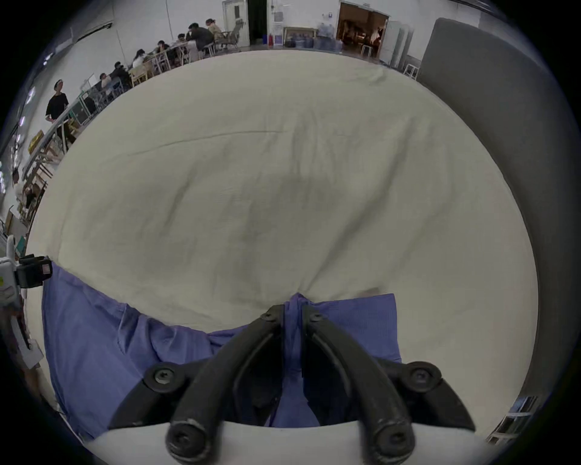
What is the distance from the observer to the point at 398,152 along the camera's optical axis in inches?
7.08

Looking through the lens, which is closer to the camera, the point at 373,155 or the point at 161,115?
the point at 373,155

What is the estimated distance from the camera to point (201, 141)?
0.176 meters

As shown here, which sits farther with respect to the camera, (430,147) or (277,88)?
(277,88)

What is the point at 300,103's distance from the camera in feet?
0.718

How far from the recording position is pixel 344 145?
0.577ft

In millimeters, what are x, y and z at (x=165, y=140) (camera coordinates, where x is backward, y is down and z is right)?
(-182, -133, -182)

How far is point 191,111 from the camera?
216mm

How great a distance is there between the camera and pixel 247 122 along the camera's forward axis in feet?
0.627

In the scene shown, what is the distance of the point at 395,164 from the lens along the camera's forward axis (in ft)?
0.554

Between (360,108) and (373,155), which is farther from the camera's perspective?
(360,108)

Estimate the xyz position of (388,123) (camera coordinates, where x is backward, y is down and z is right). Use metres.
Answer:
(-0.212, -0.176, 0.159)

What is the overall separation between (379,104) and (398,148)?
0.500 ft

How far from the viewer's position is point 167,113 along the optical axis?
0.225 m

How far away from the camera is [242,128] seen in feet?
0.607

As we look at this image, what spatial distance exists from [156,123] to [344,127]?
326mm

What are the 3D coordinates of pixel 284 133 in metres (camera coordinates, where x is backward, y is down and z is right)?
(-0.180, -0.116, -0.007)

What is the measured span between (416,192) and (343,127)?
0.123 m

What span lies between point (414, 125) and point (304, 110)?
215mm

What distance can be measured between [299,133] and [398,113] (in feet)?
0.778

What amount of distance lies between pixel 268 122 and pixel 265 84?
0.170m

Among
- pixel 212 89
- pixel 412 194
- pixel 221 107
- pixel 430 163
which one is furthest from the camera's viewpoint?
pixel 212 89

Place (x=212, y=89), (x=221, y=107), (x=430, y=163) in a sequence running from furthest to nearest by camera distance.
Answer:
(x=212, y=89) > (x=221, y=107) > (x=430, y=163)
